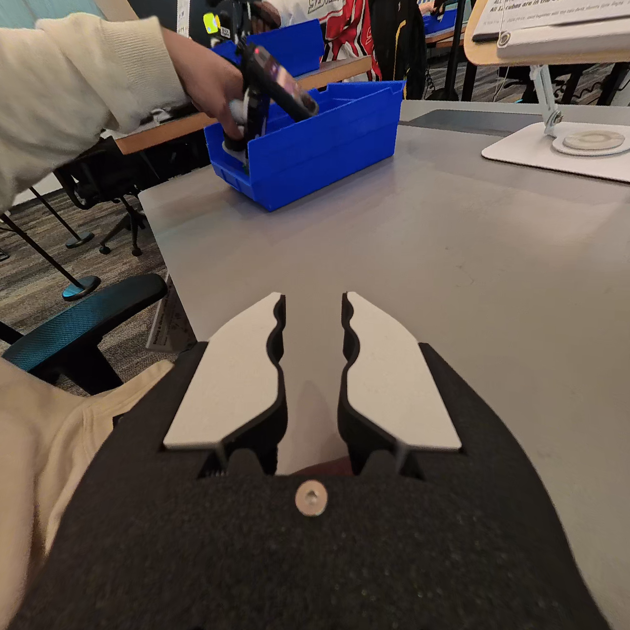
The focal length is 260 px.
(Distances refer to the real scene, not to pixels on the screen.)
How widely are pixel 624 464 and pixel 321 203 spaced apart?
1.311 feet

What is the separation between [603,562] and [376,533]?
0.15m

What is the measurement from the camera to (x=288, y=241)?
352 millimetres

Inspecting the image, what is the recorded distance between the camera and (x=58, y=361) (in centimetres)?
34.8

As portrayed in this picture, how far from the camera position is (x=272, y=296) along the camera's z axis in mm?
119

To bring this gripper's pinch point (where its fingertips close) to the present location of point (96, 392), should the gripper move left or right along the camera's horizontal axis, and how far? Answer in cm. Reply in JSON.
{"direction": "left", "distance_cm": 35.1}

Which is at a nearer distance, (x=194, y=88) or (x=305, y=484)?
(x=305, y=484)

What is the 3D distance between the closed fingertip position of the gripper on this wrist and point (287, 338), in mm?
103

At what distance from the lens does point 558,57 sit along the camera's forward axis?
0.924 ft

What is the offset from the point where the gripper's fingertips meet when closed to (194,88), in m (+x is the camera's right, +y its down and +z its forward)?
(-0.161, -0.294, 0.212)

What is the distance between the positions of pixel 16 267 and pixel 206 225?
10.429ft

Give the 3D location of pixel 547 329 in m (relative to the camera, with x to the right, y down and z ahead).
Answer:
(0.174, 0.011, 0.198)

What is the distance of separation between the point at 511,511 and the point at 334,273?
0.829 feet

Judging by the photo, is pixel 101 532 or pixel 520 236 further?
pixel 520 236

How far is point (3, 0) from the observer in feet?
9.31

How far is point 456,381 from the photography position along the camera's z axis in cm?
7.9

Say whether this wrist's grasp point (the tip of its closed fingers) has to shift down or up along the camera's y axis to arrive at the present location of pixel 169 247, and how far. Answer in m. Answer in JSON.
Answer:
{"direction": "up", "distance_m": 0.093}

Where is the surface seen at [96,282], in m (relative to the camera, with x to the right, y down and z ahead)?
(-1.543, -0.230, 1.865)

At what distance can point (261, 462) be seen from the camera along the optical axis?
6.72 inches

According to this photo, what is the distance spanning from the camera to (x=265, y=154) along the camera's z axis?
359 millimetres

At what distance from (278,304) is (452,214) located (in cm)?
30.3

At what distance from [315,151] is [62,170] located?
2.12 metres

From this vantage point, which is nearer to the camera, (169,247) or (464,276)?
(464,276)

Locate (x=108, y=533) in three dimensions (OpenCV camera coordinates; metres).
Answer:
(-0.037, 0.039, 0.048)

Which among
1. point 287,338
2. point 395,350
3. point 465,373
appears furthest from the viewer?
point 287,338

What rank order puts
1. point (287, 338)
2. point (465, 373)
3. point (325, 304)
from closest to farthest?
point (465, 373) < point (287, 338) < point (325, 304)

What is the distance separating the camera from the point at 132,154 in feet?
5.63
